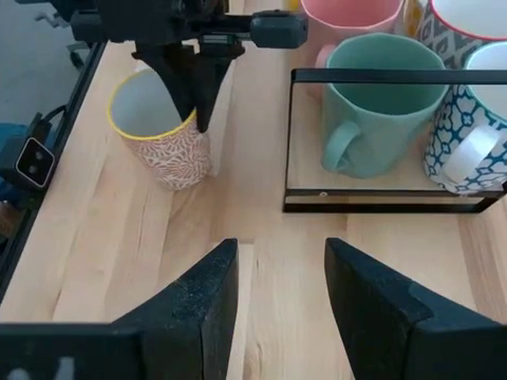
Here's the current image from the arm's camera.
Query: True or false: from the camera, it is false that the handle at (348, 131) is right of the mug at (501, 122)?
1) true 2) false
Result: 1)
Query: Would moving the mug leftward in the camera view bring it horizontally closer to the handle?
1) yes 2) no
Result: 1)
